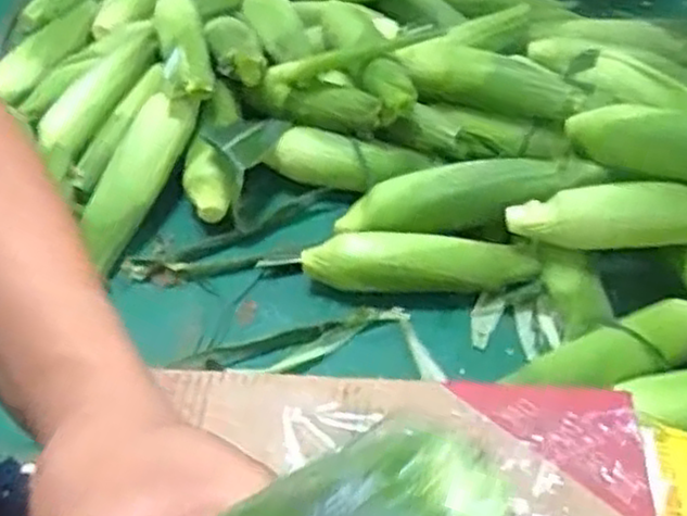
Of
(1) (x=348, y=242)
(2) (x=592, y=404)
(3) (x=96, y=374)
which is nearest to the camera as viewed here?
(3) (x=96, y=374)

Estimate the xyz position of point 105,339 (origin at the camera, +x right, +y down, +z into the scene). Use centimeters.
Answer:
(-9.2, 3.2, 29.9)

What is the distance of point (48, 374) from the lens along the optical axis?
0.293m

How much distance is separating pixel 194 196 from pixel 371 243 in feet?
0.613

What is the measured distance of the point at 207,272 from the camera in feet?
2.479

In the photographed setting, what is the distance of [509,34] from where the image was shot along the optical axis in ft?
2.838

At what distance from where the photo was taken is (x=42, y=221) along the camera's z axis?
0.332 m

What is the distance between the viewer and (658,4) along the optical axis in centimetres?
103.0

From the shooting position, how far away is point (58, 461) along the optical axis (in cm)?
25.2

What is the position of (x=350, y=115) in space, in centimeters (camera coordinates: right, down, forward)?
(0.7, -14.6, 77.8)

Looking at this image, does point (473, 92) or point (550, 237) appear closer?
point (550, 237)

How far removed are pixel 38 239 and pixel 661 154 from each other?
1.742 ft

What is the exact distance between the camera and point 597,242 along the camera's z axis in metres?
0.668

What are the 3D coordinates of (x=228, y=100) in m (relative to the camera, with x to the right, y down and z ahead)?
(-0.128, -0.176, 0.852)

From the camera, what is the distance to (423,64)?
30.95 inches

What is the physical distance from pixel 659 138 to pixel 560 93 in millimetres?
113

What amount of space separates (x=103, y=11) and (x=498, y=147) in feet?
1.908

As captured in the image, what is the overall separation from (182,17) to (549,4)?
45.3 cm

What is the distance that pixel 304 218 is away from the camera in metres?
0.782

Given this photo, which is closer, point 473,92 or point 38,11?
point 473,92

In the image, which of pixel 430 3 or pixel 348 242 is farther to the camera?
pixel 430 3

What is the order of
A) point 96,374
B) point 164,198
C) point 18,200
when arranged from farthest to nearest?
1. point 164,198
2. point 18,200
3. point 96,374

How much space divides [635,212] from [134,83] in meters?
0.577
